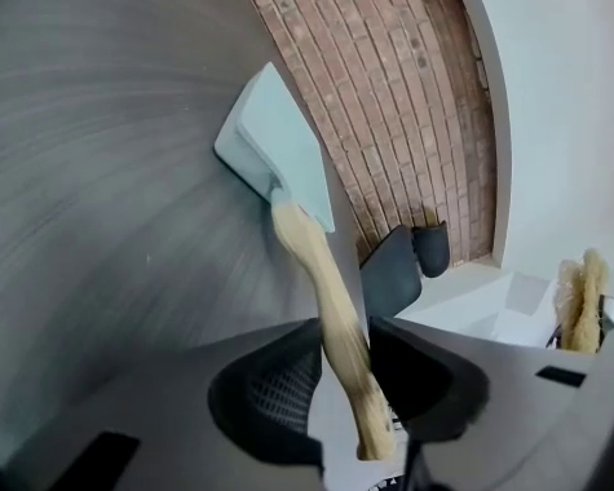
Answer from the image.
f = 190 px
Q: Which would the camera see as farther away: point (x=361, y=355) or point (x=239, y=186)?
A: Point (x=239, y=186), I'd say.
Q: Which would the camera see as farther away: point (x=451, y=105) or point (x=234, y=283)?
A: Point (x=451, y=105), I'd say.
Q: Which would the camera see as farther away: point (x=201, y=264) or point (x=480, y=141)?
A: Point (x=480, y=141), I'd say.
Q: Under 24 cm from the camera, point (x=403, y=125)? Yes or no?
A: No.
